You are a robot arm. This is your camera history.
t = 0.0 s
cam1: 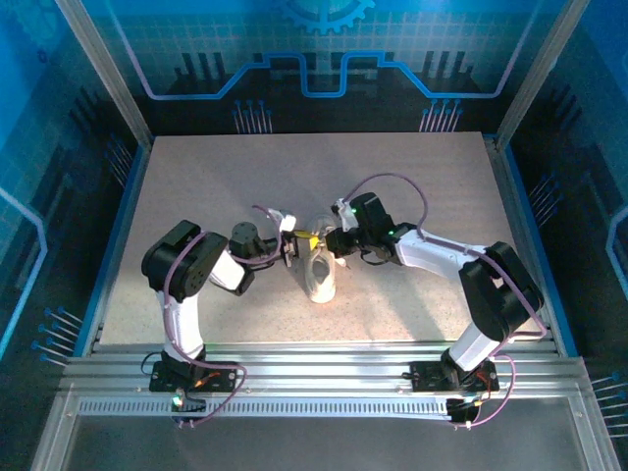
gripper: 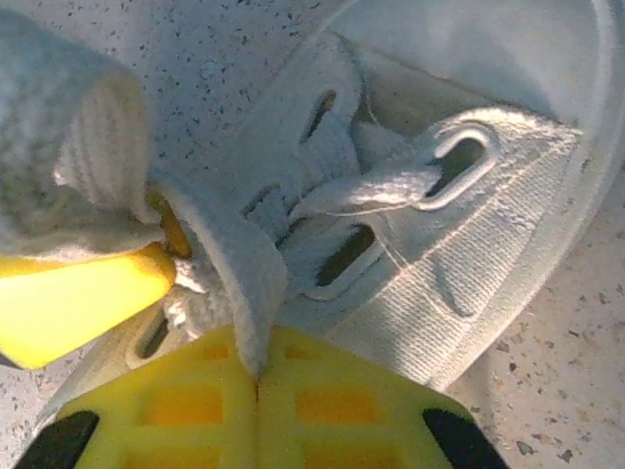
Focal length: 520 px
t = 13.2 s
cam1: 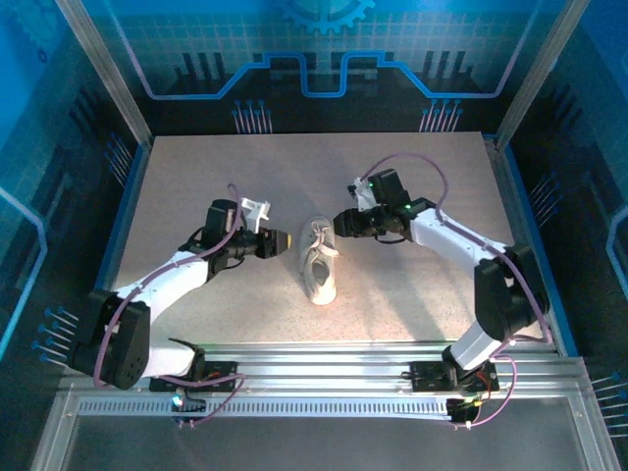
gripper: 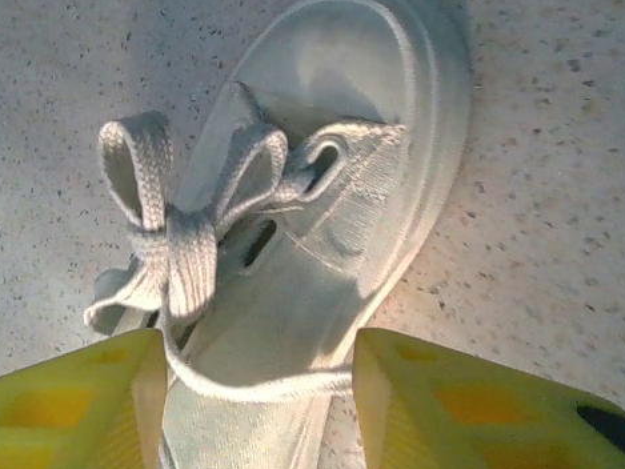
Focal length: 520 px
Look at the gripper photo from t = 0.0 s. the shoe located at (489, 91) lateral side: Right.
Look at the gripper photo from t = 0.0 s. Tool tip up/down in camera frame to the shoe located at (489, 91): Up.
